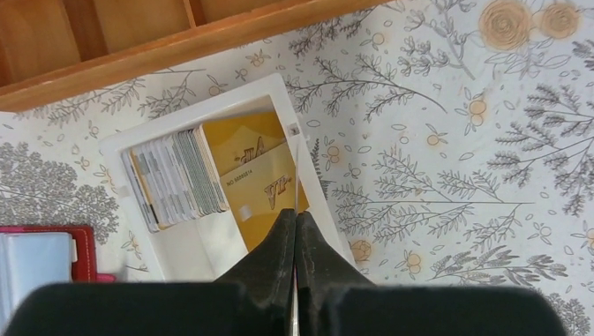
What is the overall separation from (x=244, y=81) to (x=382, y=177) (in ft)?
0.439

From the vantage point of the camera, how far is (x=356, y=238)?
0.308 m

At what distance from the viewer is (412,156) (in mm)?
301

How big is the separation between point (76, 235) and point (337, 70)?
254mm

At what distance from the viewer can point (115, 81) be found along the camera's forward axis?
30.2 cm

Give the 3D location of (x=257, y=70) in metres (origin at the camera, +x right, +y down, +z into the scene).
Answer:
(-0.031, -0.077, 0.303)

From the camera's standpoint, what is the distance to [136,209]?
234mm

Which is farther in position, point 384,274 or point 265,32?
point 384,274

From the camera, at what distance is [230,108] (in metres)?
0.229

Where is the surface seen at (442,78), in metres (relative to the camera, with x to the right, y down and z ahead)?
(0.113, -0.069, 0.296)

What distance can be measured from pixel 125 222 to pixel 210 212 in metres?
0.124

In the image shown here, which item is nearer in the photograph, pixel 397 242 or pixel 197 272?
pixel 197 272

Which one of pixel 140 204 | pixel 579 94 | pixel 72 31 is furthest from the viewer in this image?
pixel 579 94

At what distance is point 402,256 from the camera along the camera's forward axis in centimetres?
30.7

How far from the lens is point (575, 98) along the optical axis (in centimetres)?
29.2

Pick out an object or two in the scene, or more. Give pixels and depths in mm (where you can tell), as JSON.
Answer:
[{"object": "card holder", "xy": [1, 279], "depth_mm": 315}, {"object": "credit cards", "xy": [177, 178], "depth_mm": 235}, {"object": "whitish clear box", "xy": [186, 119]}, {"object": "orange tray", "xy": [186, 41], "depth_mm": 257}]

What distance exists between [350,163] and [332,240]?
8.9 cm

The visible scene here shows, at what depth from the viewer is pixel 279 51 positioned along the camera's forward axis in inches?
11.84
